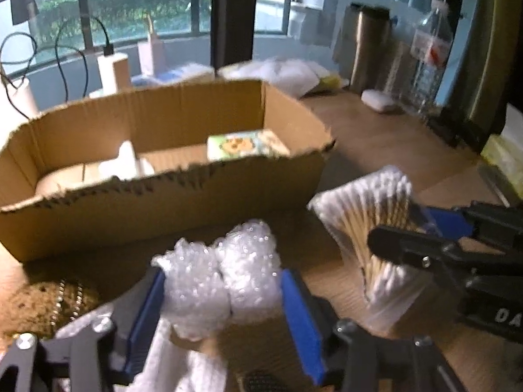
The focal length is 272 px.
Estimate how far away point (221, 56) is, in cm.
49.1
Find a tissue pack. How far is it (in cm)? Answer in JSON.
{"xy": [246, 144], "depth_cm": 23.1}
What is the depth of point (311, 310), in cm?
8.5
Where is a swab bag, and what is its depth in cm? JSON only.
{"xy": [370, 226], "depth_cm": 13.5}
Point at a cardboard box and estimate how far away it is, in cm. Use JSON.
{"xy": [153, 204], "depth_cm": 16.4}
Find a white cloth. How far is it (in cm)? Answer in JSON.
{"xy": [126, 162], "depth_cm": 20.8}
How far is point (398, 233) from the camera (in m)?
0.118
